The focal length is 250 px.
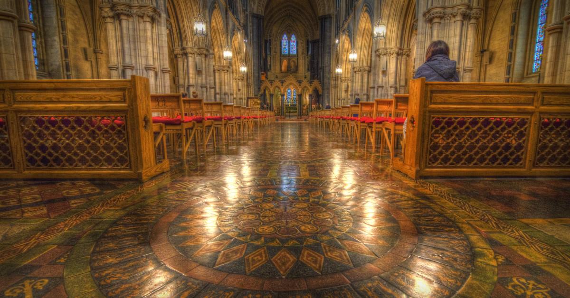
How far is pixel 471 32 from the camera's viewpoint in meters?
7.96

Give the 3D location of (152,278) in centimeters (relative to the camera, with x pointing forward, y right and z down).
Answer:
(129, -69, 68)

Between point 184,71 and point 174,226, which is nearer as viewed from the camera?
point 174,226

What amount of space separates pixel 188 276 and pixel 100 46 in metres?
19.5

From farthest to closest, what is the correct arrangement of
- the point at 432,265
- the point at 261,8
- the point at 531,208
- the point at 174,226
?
the point at 261,8 > the point at 531,208 > the point at 174,226 > the point at 432,265

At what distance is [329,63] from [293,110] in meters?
7.37

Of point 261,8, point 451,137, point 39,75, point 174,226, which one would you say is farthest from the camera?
point 261,8

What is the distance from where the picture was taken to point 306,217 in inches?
80.4

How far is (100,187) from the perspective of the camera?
2889 mm

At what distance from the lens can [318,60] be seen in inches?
1346

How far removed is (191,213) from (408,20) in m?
15.3

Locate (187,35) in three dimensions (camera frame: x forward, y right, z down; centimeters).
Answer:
(1255, -495, -577)

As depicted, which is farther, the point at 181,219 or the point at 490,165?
the point at 490,165

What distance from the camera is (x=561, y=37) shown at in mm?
5305

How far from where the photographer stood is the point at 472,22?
26.0 ft

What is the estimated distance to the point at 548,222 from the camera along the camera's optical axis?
6.40 feet

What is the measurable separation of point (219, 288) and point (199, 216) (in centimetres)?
97

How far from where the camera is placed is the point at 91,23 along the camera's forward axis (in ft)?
49.5

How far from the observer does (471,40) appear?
7.97 metres

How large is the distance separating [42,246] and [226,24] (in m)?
18.4

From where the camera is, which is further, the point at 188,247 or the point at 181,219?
the point at 181,219

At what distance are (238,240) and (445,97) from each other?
3.05m

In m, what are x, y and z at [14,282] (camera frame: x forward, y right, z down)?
(1.26, -1.38, 0.68)
